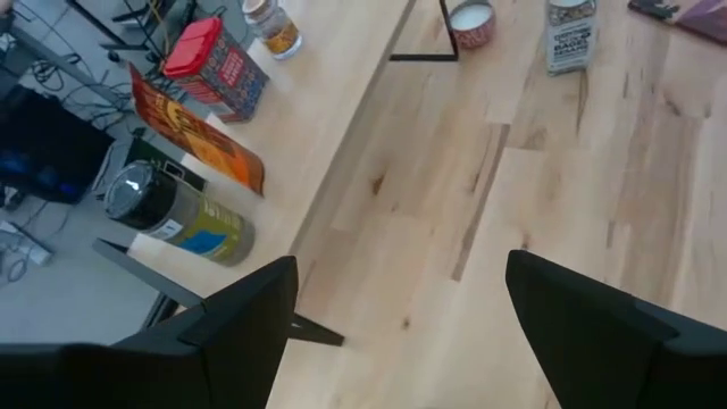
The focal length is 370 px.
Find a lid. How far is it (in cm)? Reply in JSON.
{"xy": [142, 188], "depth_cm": 23.3}
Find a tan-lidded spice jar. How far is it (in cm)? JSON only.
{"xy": [268, 21], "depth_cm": 37.8}
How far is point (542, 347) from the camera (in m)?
0.09
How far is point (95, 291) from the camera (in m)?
1.76
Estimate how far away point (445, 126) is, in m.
0.47
